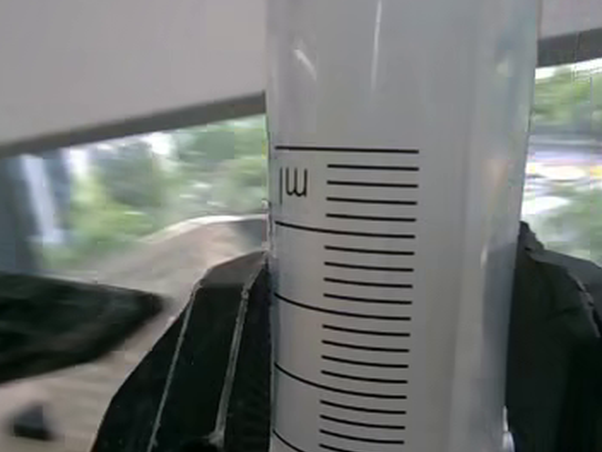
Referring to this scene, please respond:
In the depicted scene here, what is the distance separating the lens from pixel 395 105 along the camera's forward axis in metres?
0.078

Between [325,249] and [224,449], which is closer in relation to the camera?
[224,449]

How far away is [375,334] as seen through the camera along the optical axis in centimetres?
8.3

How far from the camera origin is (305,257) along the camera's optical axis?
0.279 ft

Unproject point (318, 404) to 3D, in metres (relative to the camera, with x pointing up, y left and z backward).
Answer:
(-0.023, -0.002, -0.087)

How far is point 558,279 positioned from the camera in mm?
78

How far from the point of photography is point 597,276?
78 millimetres

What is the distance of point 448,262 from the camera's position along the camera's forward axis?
0.081 meters

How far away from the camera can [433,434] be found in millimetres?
85

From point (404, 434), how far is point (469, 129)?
1.52 inches

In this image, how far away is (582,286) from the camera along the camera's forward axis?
0.076 m

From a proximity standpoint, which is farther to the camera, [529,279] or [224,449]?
[529,279]

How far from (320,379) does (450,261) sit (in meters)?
0.022

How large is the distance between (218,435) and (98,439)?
1.2 centimetres

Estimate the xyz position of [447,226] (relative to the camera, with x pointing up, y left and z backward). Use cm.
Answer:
(0.0, -1.7, -8.0)

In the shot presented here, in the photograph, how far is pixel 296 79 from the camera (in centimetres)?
8.3

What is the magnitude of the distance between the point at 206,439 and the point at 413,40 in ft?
0.160

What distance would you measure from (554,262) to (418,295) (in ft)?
0.055

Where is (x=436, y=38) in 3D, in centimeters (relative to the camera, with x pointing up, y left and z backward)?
(2.1, -1.5, -7.7)

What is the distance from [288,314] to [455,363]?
0.073 feet

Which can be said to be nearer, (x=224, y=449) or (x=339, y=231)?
(x=224, y=449)
